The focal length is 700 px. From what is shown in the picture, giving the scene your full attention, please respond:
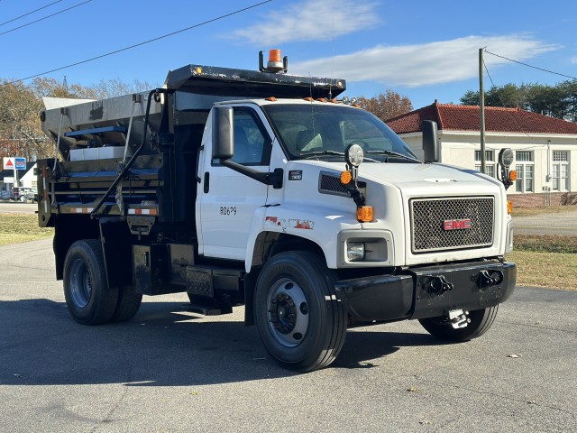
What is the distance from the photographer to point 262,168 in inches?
267

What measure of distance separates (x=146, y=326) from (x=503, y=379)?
460 centimetres

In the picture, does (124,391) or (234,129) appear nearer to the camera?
(124,391)

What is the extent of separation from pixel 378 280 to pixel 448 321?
147 centimetres

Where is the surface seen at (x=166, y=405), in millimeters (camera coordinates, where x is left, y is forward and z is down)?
(938, 5395, 1451)

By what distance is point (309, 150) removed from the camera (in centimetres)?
671

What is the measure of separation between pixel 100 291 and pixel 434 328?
13.1 feet

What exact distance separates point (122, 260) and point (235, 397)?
3560 millimetres

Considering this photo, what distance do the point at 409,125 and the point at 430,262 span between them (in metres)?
31.2

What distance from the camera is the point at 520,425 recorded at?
15.5ft

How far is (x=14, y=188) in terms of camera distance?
233 feet

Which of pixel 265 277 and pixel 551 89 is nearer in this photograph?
pixel 265 277

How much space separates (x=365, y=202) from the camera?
5844mm

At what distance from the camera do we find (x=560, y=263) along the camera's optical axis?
13.6 m

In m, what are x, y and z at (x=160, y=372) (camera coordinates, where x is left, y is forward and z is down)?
(1.17, 6.41, 1.42)

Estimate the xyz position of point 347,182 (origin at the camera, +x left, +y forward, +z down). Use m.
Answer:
(-0.48, 5.71, -0.27)

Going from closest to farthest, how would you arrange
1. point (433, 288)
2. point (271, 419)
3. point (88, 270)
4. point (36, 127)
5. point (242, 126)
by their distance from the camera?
point (271, 419)
point (433, 288)
point (242, 126)
point (88, 270)
point (36, 127)

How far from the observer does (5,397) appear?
5.74 m

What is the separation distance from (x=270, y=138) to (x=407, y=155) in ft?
4.92

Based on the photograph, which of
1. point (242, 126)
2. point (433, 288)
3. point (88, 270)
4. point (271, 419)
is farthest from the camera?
point (88, 270)

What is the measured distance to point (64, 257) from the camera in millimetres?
9766

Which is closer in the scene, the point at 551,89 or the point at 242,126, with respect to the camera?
the point at 242,126

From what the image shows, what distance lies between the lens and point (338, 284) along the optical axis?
18.9 ft
